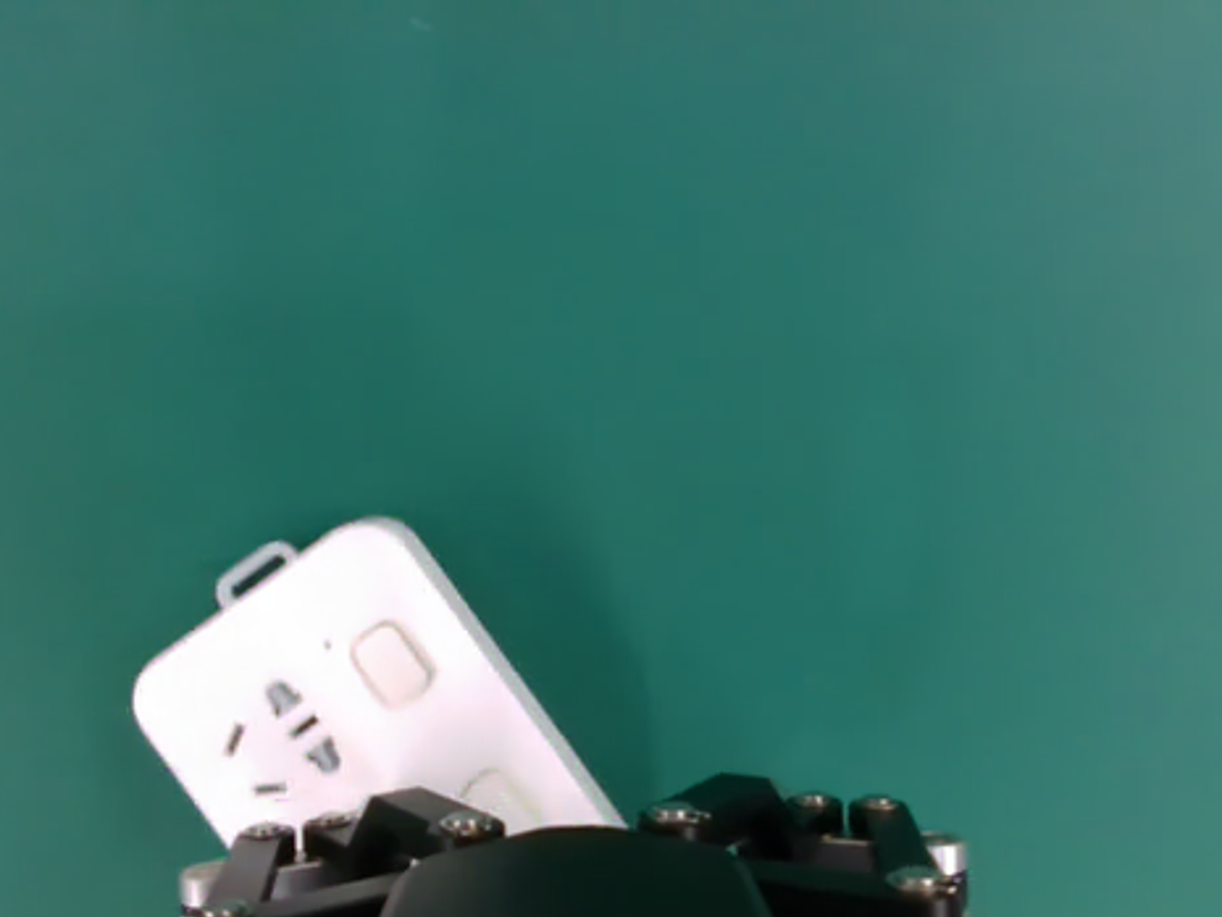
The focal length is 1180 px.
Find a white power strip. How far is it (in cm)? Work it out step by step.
Location: (342, 694)
Opposite edges: (227, 840), (496, 646)
Size in the image = √((496 − 227)² + (840 − 646)²) = 332 px
Actual size ≈ 7.5 cm
Distance = focal length × actual size / size in the image = 1180 × 7.5 / 332 = 26.7 cm
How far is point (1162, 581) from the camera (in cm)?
29.8
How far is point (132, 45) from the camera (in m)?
0.297
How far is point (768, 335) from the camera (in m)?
0.298
